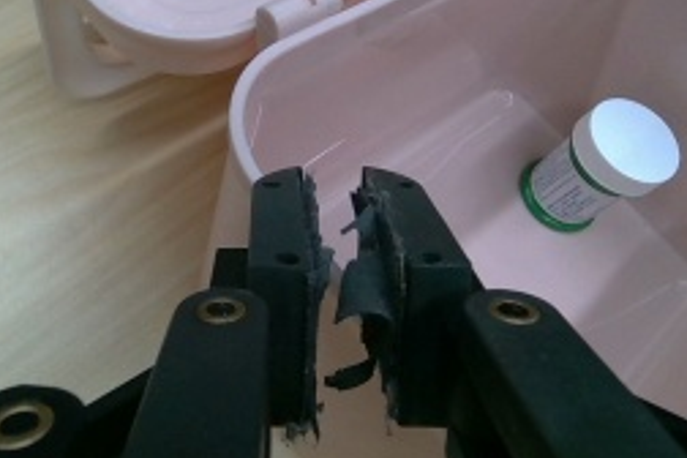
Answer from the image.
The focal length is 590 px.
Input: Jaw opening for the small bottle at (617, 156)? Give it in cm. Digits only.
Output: 3.2
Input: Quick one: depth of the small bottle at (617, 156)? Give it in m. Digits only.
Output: 0.235
